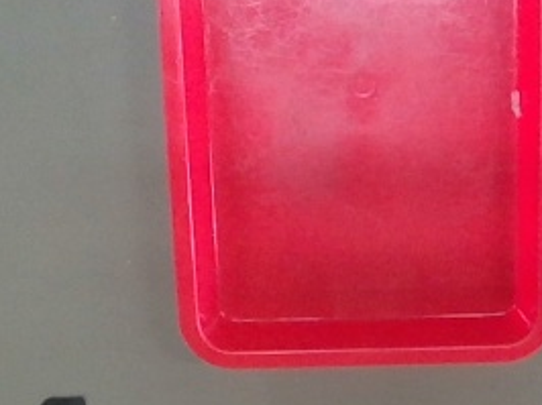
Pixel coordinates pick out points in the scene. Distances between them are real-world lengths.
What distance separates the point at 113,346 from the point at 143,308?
0.04 m

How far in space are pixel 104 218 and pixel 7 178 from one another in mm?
75

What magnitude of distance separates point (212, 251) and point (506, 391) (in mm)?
241

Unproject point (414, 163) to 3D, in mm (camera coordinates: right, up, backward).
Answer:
(102, 28, -553)

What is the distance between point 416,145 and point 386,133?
0.02 meters

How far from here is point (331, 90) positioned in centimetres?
54.9

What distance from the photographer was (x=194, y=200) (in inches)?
21.82

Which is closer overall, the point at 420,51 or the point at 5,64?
the point at 420,51

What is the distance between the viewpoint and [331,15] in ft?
1.76

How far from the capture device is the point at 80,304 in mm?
612

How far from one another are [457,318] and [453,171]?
0.356 ft

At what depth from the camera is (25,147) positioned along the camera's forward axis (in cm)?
59.0

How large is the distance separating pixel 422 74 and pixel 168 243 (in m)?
0.22

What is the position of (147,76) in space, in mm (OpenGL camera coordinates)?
(-85, 90, -565)

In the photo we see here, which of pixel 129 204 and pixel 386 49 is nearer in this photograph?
pixel 386 49

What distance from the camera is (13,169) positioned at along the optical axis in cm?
59.5

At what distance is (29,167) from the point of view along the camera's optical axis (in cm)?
59.3

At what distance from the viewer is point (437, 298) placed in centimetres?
57.3

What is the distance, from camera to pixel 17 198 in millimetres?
599

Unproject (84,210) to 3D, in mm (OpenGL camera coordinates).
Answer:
(-132, -4, -595)
